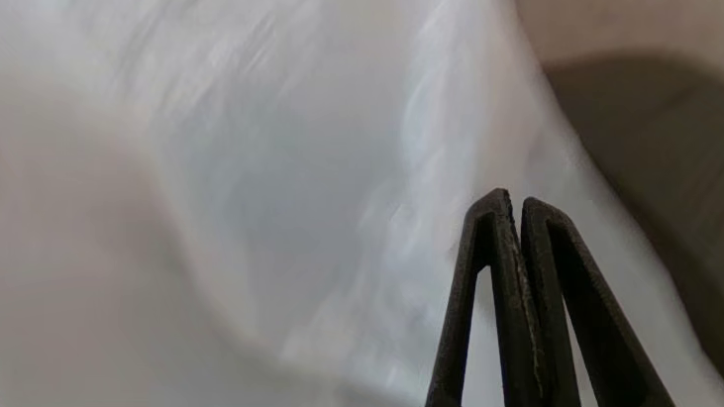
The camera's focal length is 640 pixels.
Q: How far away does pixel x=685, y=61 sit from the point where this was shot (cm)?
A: I'd say 32.8cm.
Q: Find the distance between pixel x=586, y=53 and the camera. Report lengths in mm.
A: Roughly 366mm.
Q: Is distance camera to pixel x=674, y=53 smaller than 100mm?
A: No.
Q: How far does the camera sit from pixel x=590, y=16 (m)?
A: Depth: 0.357m.
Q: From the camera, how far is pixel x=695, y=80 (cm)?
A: It's roughly 32.7cm from the lens.
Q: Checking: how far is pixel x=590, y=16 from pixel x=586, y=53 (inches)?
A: It's about 0.9in.
